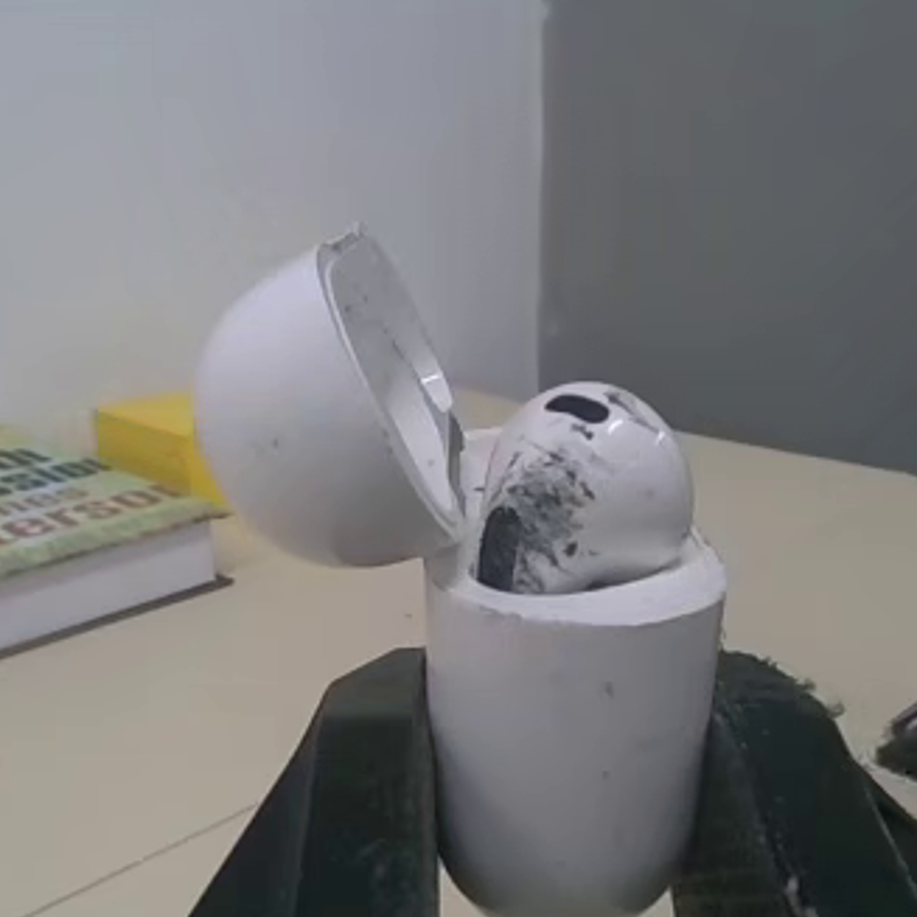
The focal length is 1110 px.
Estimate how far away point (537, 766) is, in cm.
7.2
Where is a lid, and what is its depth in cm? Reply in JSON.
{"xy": [329, 436], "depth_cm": 6.5}
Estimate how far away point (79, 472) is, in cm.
54.8
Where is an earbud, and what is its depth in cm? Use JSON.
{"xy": [590, 486], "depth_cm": 7.2}
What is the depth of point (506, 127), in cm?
86.0
